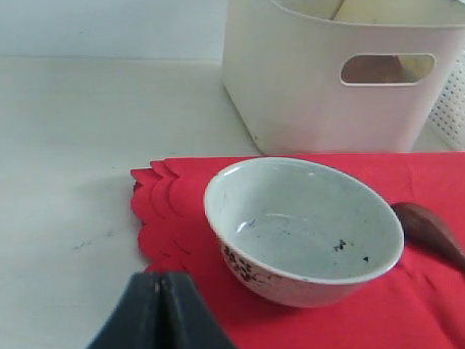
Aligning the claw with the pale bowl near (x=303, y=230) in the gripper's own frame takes 4.4 inches right and 4.2 inches down.
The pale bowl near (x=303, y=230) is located 11.8 inches from the end effector's fingertips.
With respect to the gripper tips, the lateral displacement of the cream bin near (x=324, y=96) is 5.3 inches right.
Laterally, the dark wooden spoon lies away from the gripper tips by 8.1 inches right.
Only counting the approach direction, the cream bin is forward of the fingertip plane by 12.3 inches.
